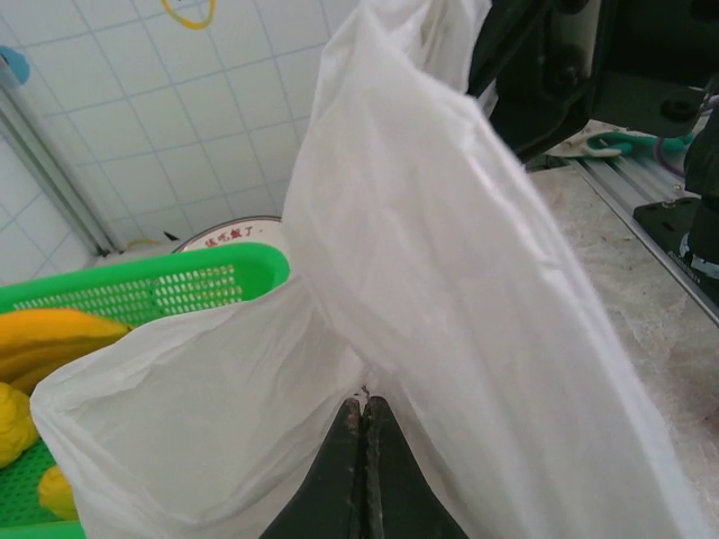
Seen from the camera, the spot at (x=392, y=120) lies at a depth of 8.1 cm.
The range from the camera to the spot at (x=413, y=321) is 8.8 cm.
Depth comparison of the spot at (x=634, y=191) and the spot at (x=199, y=99): the farther is the spot at (x=199, y=99).
Measured point to point, the spot at (x=199, y=99) and the spot at (x=174, y=90) are 3.3 cm apart.
